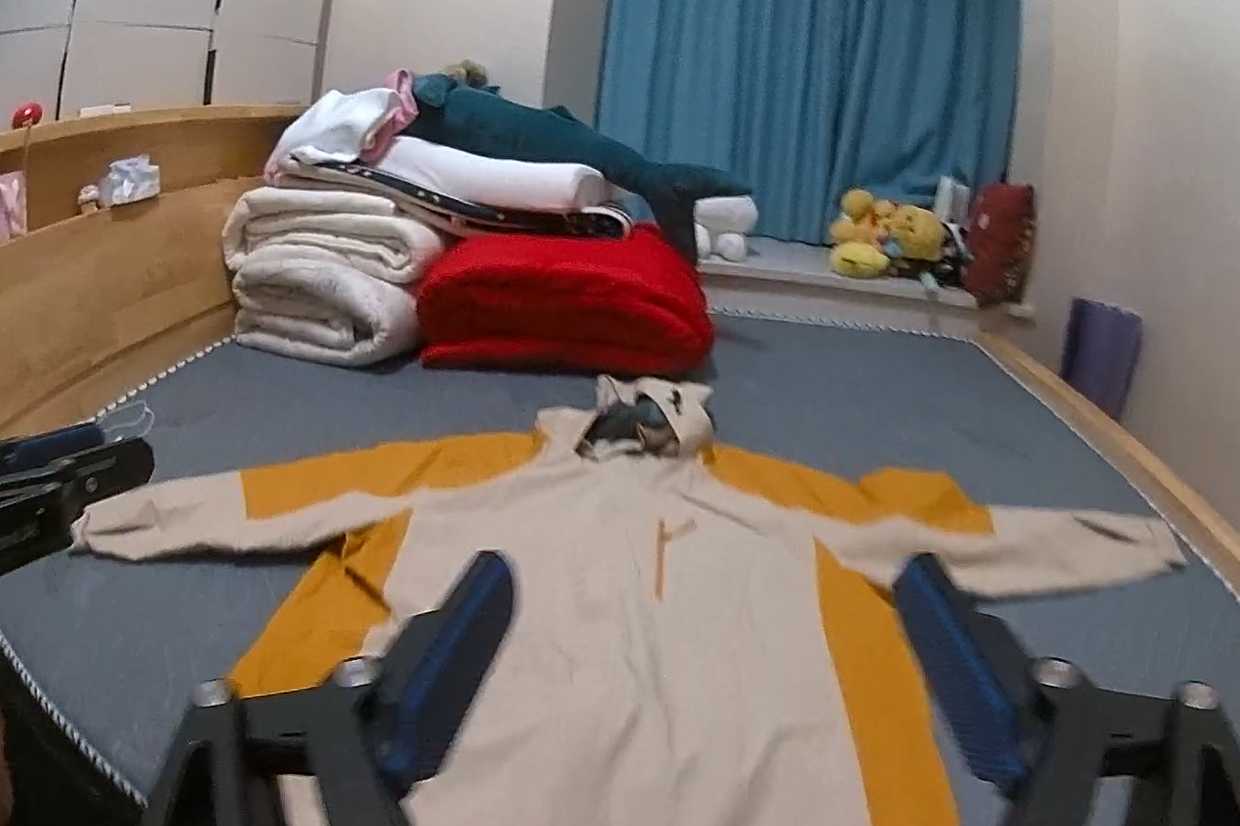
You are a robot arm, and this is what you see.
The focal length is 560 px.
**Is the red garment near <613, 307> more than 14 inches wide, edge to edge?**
no

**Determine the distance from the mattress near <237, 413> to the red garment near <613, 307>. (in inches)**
28.8 inches

